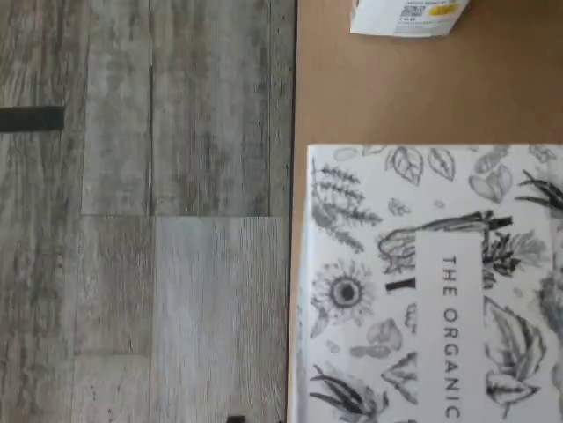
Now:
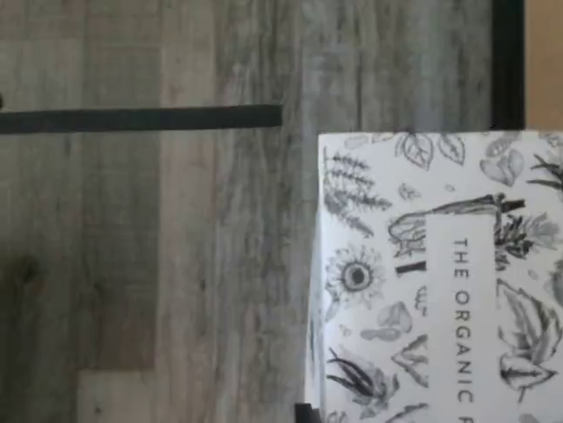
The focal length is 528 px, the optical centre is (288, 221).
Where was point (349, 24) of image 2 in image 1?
[143, 20]
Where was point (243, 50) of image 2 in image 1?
[24, 46]
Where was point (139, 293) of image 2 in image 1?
out of view
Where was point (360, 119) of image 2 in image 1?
[151, 123]
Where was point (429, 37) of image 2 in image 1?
[230, 36]
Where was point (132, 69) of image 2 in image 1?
out of view
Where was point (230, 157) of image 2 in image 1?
[3, 164]
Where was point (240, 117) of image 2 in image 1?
[16, 120]
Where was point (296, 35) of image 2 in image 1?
[83, 31]
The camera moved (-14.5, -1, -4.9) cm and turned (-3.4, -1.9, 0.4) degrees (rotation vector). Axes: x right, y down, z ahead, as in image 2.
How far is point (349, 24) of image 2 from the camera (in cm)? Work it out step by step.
In image 1: (143, 20)
Lens distortion: small
Corrected for the turn = (143, 20) rotated by (3.4, 1.9, -0.4) degrees = (157, -14)
Disparity in x = 157 − 349 = -192 px
Pixels from centre = 157 − 288 = -131 px
Depth = (focal length × move right − pixels from centre × move ahead) / disparity = (528 × (-14.5) − (-131) × (-4.9)) / (-192) = (-7656 − 641.9) / (-192) = -8297.9 / (-192) = 43.2 cm
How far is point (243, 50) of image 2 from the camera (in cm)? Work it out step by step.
In image 1: (24, 46)
Lens distortion: small
Corrected for the turn = (24, 46) rotated by (3.4, 1.9, -0.4) degrees = (39, 15)
Disparity in x = 39 − 243 = -204 px
Pixels from centre = 39 − 288 = -249 px
Depth = (focal length × move right − pixels from centre × move ahead) / disparity = (528 × (-14.5) − (-249) × (-4.9)) / (-204) = (-7656 − 1220.1) / (-204) = -8876.1 / (-204) = 43.5 cm
